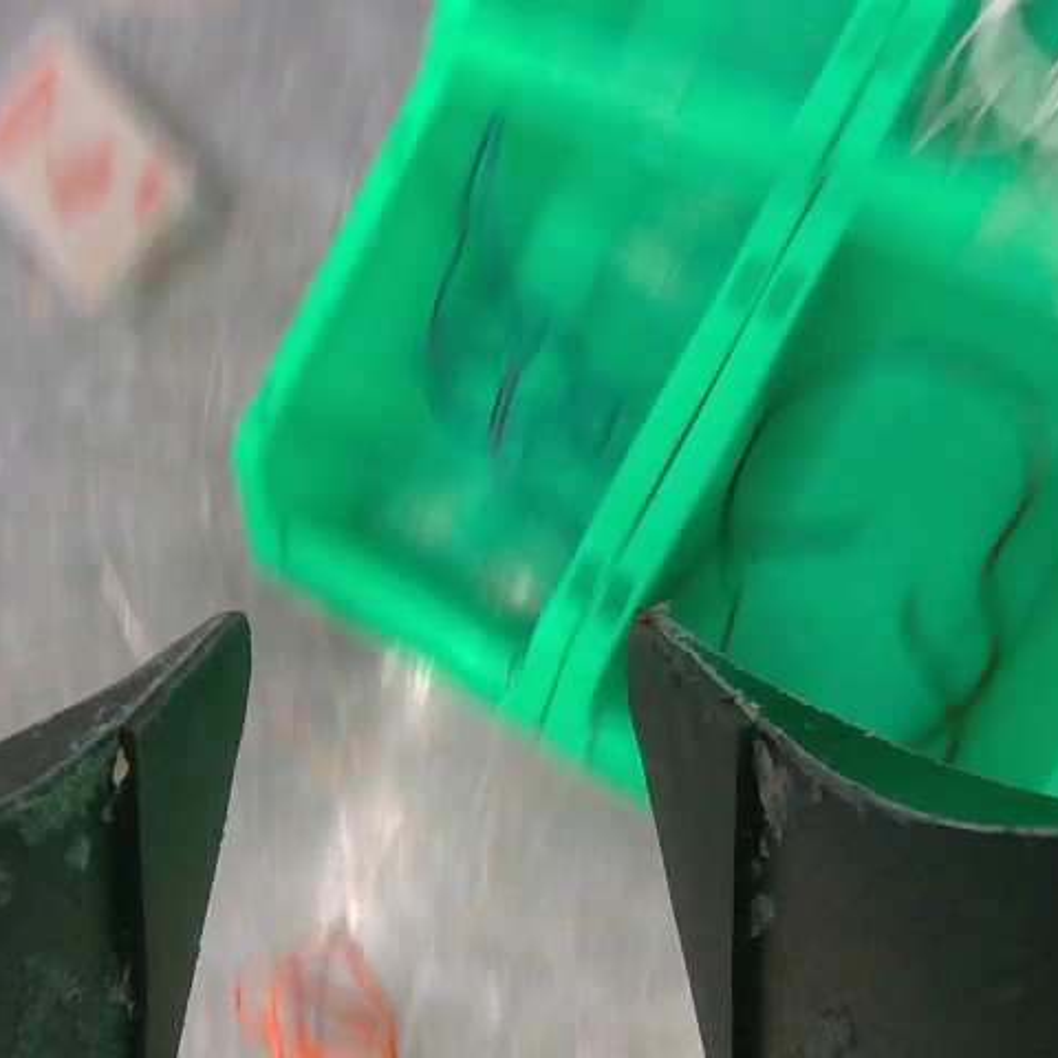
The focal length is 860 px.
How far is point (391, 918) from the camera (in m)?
0.322
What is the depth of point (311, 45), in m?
0.360
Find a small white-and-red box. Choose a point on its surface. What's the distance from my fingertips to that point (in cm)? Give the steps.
Where the fingertips would meet: pixel (434, 636), depth ≈ 14.9 cm
Small white-and-red box: pixel (78, 166), depth ≈ 35.7 cm
Forward = object depth − fingertip depth = 35.7 − 14.9 = 20.8 cm
Right of the fingertips ≈ -15.2 cm
Down from the fingertips ≈ -17.0 cm
Distance = √(forward² + right² + down²) = √(20.8² + (-15.2)² + (-17.0)²) = 30.9 cm
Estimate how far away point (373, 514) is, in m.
0.330
